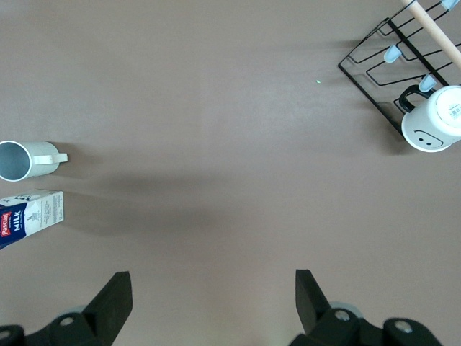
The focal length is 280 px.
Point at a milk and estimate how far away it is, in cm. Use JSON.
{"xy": [32, 215], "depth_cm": 52.8}
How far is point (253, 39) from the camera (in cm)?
58.0
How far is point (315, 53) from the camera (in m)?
0.578
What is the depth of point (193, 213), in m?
0.644
